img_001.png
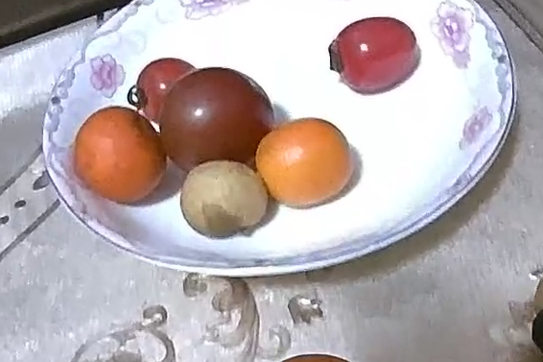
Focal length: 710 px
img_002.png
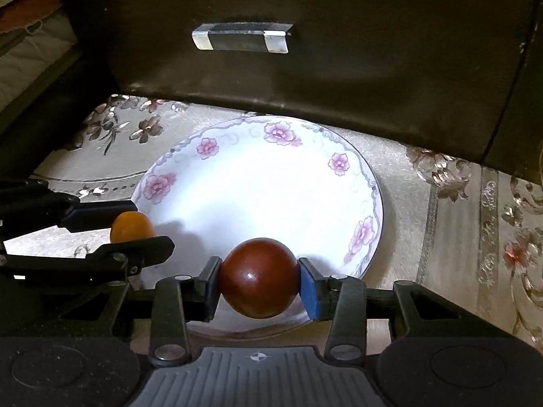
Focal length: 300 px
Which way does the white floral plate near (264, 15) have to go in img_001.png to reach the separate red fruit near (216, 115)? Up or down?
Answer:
down
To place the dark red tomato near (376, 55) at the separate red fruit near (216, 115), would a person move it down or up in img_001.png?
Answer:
down
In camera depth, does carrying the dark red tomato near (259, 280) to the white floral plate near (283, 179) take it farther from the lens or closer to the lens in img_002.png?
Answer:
farther
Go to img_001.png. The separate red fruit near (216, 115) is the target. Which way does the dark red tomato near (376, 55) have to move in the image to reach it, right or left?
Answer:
left
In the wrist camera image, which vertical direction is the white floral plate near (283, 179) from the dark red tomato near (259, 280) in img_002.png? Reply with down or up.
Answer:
up
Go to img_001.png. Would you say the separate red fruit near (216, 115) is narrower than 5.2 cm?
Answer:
yes
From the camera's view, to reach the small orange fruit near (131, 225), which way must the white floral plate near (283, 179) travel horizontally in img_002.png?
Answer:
left
